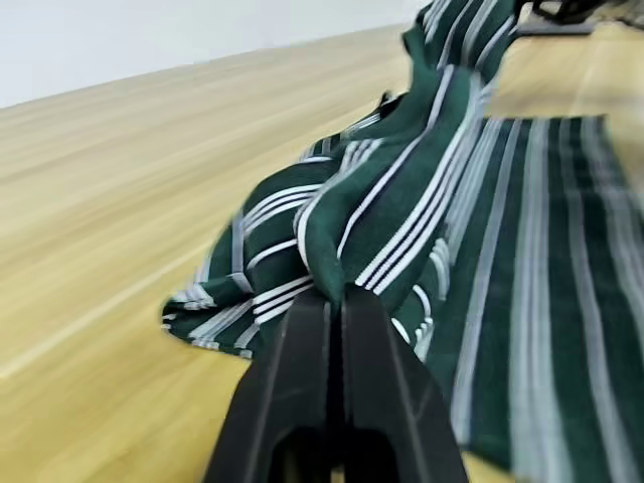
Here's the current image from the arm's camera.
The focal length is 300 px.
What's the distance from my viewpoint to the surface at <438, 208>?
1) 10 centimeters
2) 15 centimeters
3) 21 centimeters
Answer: 2) 15 centimeters
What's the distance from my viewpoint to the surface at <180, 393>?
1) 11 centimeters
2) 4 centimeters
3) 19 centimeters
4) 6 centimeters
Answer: 1) 11 centimeters
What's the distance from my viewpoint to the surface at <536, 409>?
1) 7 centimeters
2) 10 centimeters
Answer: 2) 10 centimeters
